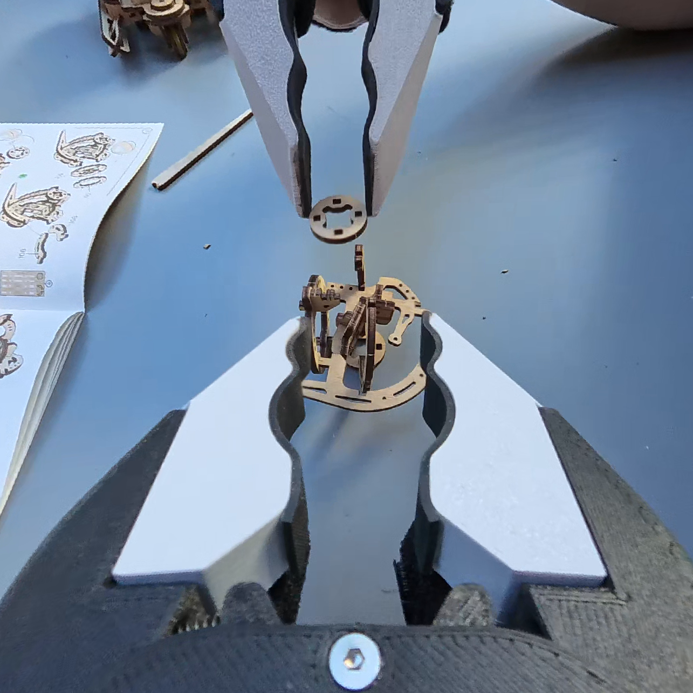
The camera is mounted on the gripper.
Operator: How much extra distance from the camera does the worktop @ [579, 289] have compared with the spot at pixel [44, 656] (meters)? A rough figure will do. Number only.
Robot: 0.15
Operator: How much extra distance from the camera does the spot at pixel [100, 39] have compared with the spot at pixel [415, 589] (meters)? A rough figure will do. Number only.
Robot: 0.20
Operator: How much extra distance from the camera does the spot at pixel [637, 168] have compared with the spot at pixel [0, 383] (meters)? A rough figure will do. Number only.
Robot: 0.04
Operator: depth of the spot at pixel [112, 187]
[meters] A rough figure will do. Number only.
Robot: 0.26
Operator: Estimate depth: the spot at pixel [376, 259]. [meters] A rough figure will do. Number only.
Robot: 0.23
Operator: dist the spot at pixel [112, 187] to the worktop @ [579, 289] (meters)? A rough figure will do. Number only.
Robot: 0.26
